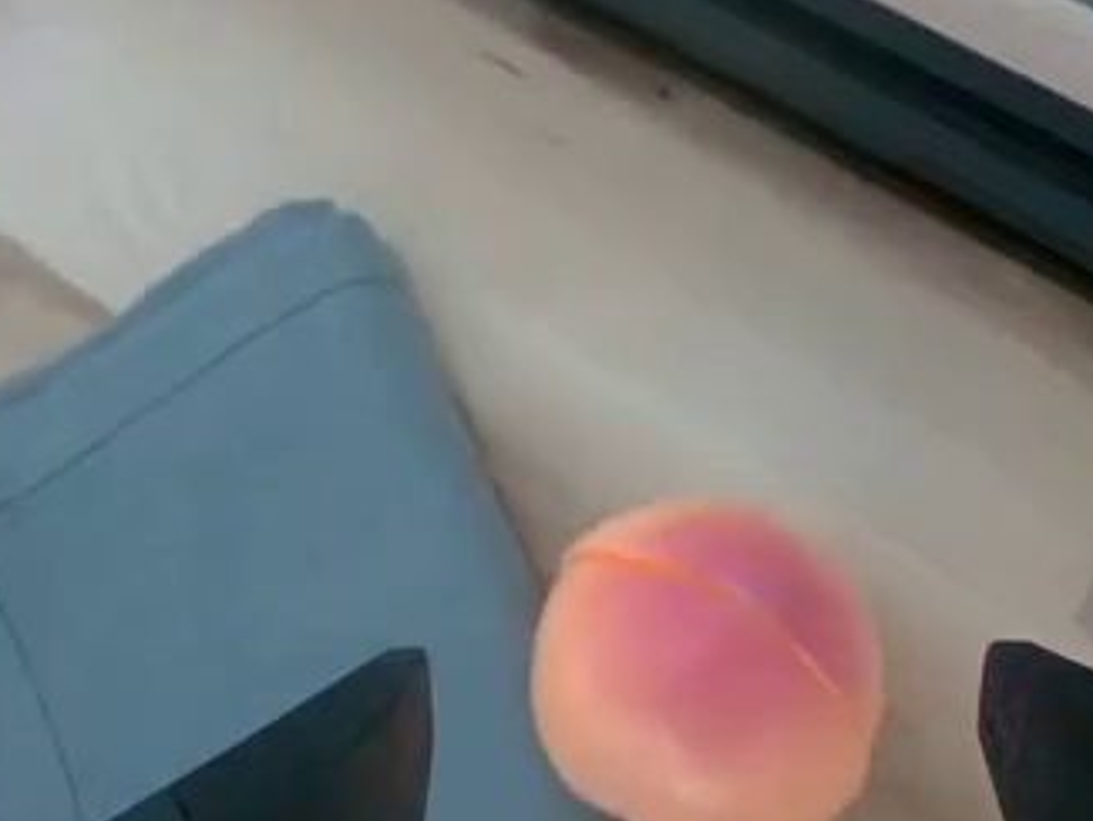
I'm curious how wide the pink-orange peach is. [cm] Number only.
Answer:
5.3
Between the folded grey-blue cloth and the pink-orange peach, which is at greater depth?
Answer:
folded grey-blue cloth
